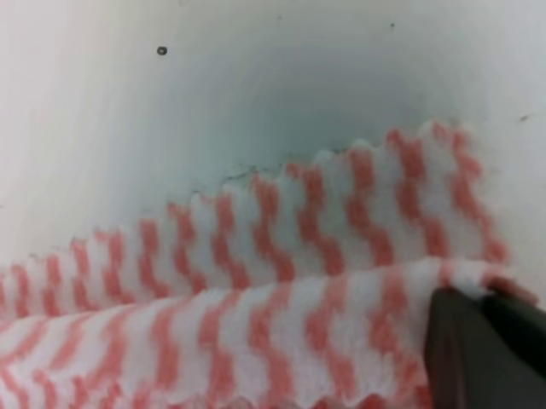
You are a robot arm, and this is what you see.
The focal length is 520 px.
### What distance is the point at <253, 38> from the camera at?
A. 9 inches
B. 6 inches
B. 6 inches

### Order the point at <107, 36> and the point at <300, 245> by distance to the camera: which is closest?
A. the point at <300, 245>
B. the point at <107, 36>
A. the point at <300, 245>

### how far between the point at <355, 41> and the point at <536, 274>
A. 12 inches
B. 3 inches
C. 6 inches
D. 2 inches
B. 3 inches

### Estimate the distance that separates the point at <107, 36> and the point at <324, 149>.
A. 7 inches
B. 2 inches
C. 4 inches
C. 4 inches

### how far apart the point at <253, 38> and the point at <409, 71>
A. 4 inches
B. 2 inches
B. 2 inches

### Could you check which is nearer to the camera, the point at <324, 149> or the point at <536, 274>?
A. the point at <536, 274>
B. the point at <324, 149>
A. the point at <536, 274>

### Please report the distance between the lens and the point at <355, 41>.
A. 6 inches
B. 11 inches
A. 6 inches

### What is the depth value of the point at <409, 71>?
A. 6 inches
B. 4 inches
A. 6 inches

